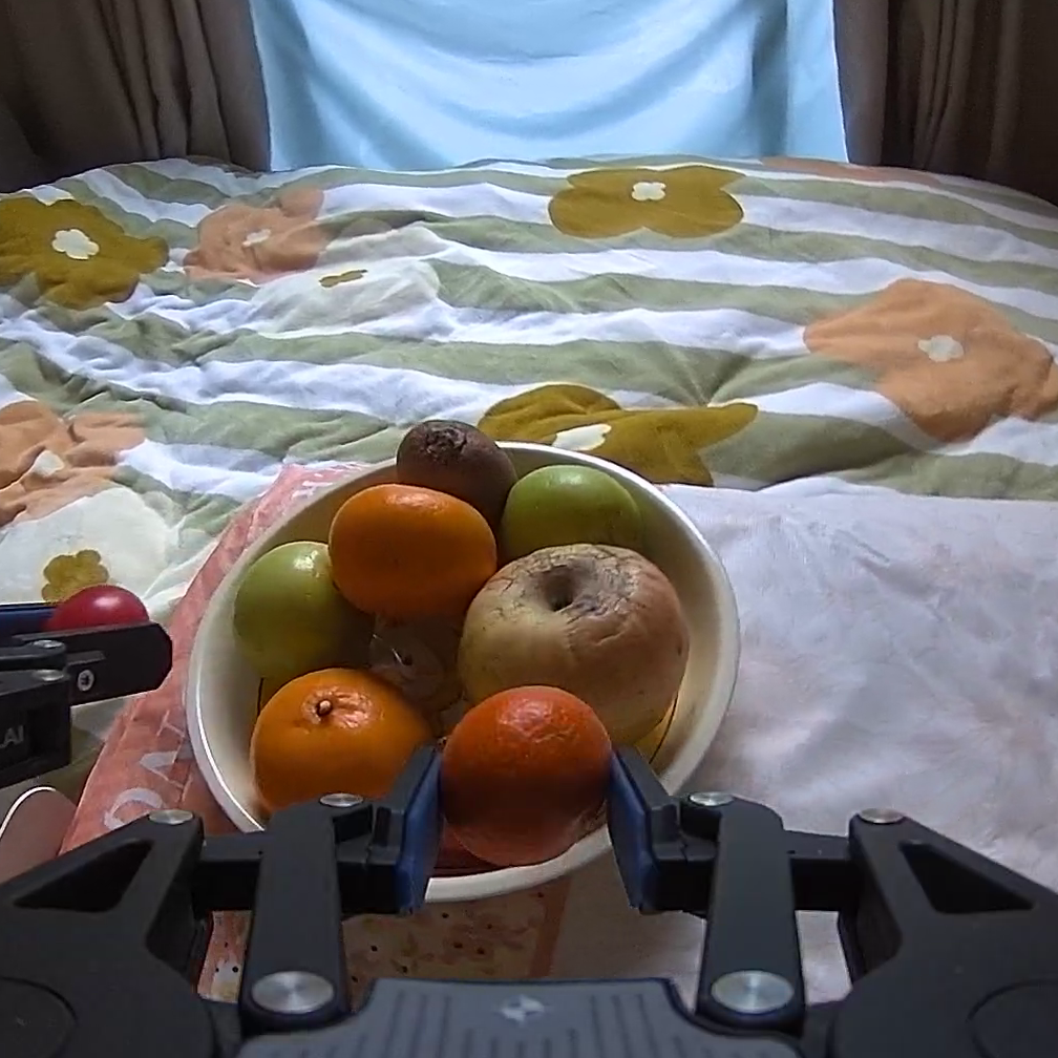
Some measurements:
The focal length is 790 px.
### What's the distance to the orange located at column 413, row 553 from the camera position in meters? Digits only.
0.258

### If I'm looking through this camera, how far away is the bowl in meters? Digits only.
0.288

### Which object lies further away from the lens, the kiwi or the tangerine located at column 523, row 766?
kiwi

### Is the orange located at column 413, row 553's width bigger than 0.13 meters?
No

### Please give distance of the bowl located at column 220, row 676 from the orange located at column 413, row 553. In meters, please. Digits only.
0.098

